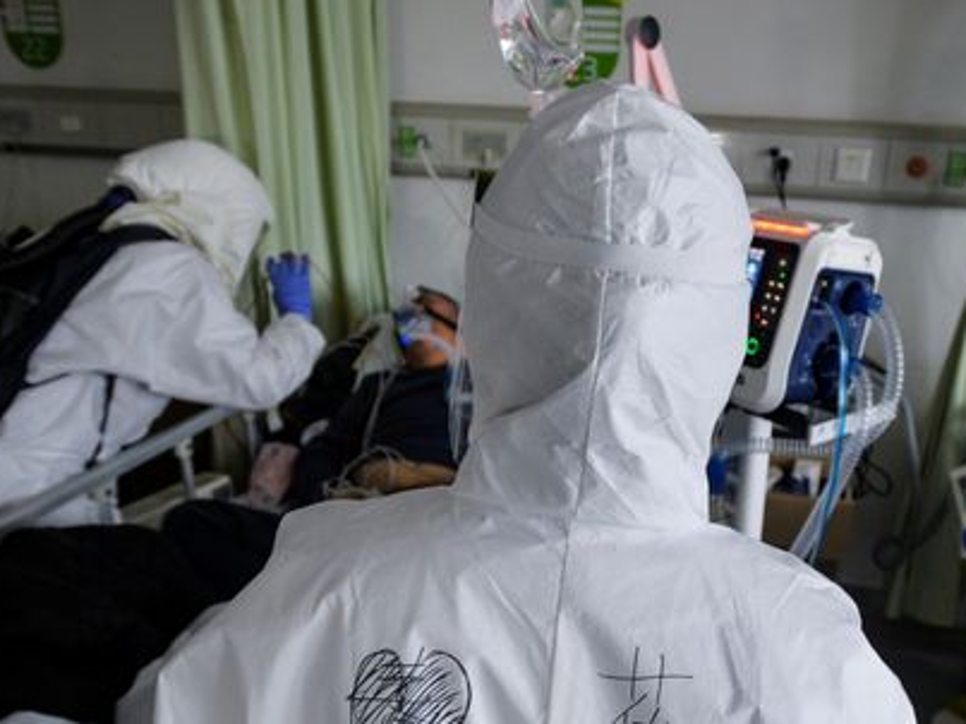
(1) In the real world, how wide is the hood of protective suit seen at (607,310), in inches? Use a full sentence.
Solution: Edge to edge, the hood of protective suit seen at (607,310) spans 8.8 in.
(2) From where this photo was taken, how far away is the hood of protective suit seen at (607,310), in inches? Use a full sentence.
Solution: The depth at the hood of protective suit seen at (607,310) is 32.2 in.
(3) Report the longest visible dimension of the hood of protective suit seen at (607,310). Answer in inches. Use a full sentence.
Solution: The true length of the hood of protective suit seen at (607,310), not its pixel size, is 13.5 in.
